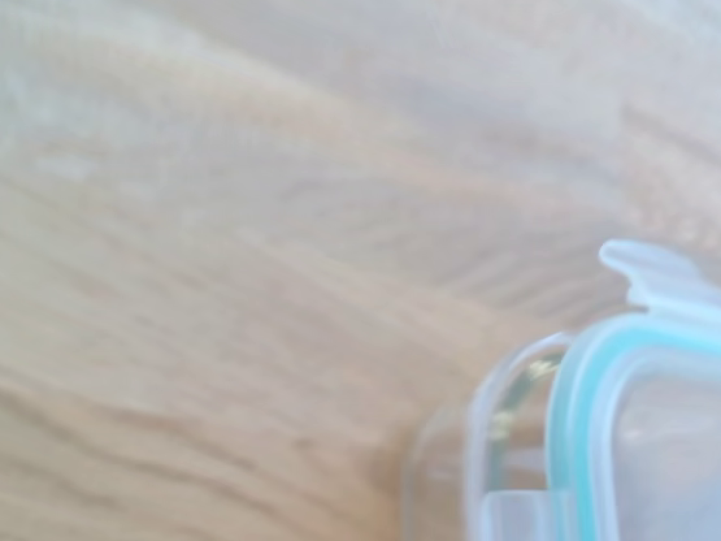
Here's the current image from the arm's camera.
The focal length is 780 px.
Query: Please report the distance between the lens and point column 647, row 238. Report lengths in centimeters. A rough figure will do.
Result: 31 cm
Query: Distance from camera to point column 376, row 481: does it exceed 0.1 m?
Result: yep
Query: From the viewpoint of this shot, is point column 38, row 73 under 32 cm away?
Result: yep
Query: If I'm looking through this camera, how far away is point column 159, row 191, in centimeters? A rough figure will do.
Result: 20 cm
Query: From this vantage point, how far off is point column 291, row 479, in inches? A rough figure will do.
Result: 8 in
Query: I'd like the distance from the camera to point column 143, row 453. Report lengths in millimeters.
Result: 185 mm
